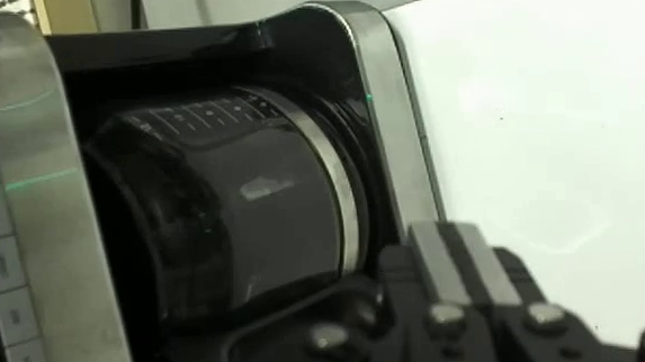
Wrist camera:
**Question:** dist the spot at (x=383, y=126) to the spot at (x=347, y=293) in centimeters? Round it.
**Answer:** Roughly 9 cm

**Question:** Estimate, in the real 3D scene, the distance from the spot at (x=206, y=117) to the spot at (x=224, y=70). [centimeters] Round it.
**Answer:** Roughly 7 cm

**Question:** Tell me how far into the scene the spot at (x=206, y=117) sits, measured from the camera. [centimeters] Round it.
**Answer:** Roughly 37 cm

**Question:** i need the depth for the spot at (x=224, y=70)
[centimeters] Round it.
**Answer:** Roughly 43 cm

